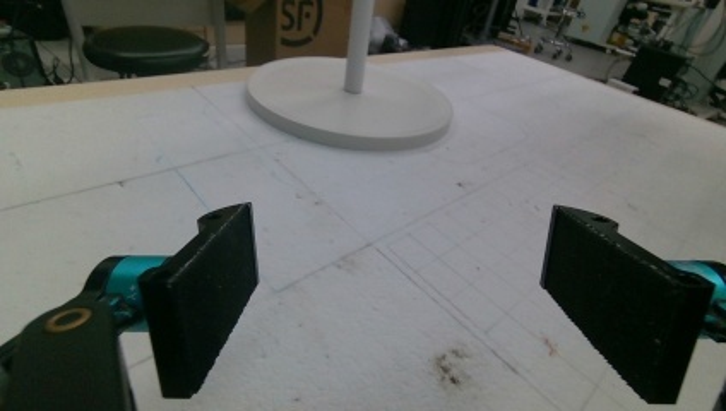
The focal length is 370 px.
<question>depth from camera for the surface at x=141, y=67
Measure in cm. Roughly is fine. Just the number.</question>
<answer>93</answer>
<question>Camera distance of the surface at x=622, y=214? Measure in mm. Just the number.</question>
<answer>300</answer>
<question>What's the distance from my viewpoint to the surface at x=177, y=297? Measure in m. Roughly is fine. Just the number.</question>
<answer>0.06</answer>
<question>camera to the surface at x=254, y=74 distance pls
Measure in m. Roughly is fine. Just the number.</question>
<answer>0.39</answer>
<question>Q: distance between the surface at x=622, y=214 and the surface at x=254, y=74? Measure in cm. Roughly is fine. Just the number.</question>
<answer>36</answer>
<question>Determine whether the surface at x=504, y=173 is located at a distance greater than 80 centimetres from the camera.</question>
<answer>nope</answer>
